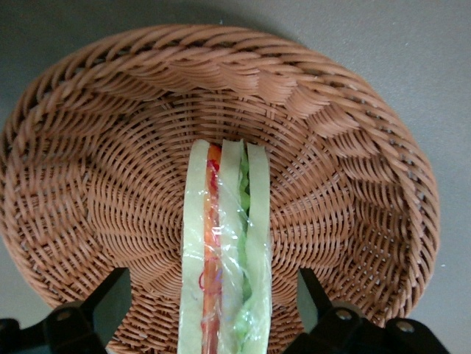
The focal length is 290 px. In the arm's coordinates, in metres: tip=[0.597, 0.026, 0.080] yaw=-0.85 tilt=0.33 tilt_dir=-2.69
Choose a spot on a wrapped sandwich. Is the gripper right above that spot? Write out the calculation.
Wrapped sandwich: pixel (226, 251)
Where the gripper would land: (216, 272)
Offset right in the image ≈ 0.005 m
Offset up in the image ≈ 0.014 m
Image right, in the arm's axes = (cos(yaw), sin(yaw)) = (cos(-0.85), sin(-0.85)) = (0.660, -0.751)
Image up, in the arm's axes = (-sin(yaw), cos(yaw)) = (0.751, 0.660)
Move = offset right × image right + offset up × image up = 0.005 × (0.660, -0.751) + 0.014 × (0.751, 0.660) = (0.014, 0.005) m
Goal = tip + move = (0.597, 0.026) + (0.014, 0.005) = (0.611, 0.031) m
Distance to move = √(0.014² + 0.005²) = 0.015 m
Lined up (within 0.02 m)? 0.015 < 0.02, so yes
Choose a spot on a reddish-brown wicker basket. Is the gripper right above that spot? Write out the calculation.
Reddish-brown wicker basket: pixel (111, 147)
Where the gripper would land: (216, 272)
Offset right in the image ≈ -0.085 m
Offset up in the image ≈ 0.049 m
Image right, in the arm's axes = (cos(yaw), sin(yaw)) = (cos(-0.85), sin(-0.85)) = (0.660, -0.751)
Image up, in the arm's axes = (-sin(yaw), cos(yaw)) = (0.751, 0.660)
Move = offset right × image right + offset up × image up = -0.085 × (0.660, -0.751) + 0.049 × (0.751, 0.660) = (-0.019, 0.096) m
Goal = tip + move = (0.597, 0.026) + (-0.019, 0.096) = (0.578, 0.122) m
Distance to move = √((-0.019)² + 0.096²) = 0.098 m
Lined up (within 0.02 m)? 0.098 ≥ 0.02, so no
